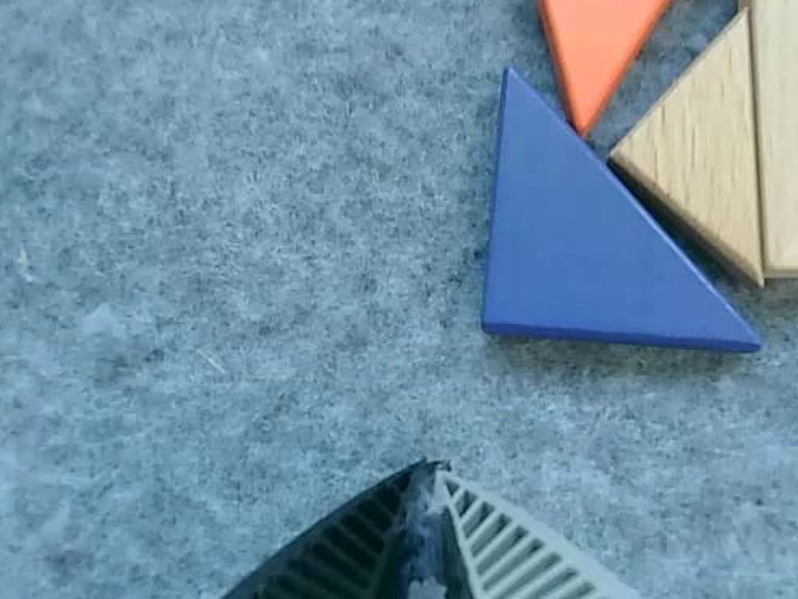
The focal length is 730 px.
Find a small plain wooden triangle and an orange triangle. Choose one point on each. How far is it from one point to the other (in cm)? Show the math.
Small plain wooden triangle: at (690, 151), depth ~ 12.0 cm
Orange triangle: at (599, 21), depth ~ 12.2 cm
Offset in the image plane ~ 2.6 cm
Depth offset = 12.2 - 12.0 = 0.2 cm
Total distance = sqrt(offset in the image plane**2 + depth offset**2) = sqrt(2.6**2 + 0.2**2) = 2.6 cm
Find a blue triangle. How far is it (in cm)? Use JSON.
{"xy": [581, 264], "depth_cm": 11.9}
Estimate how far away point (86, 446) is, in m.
0.137
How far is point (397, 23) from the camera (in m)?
0.134
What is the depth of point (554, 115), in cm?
12.0
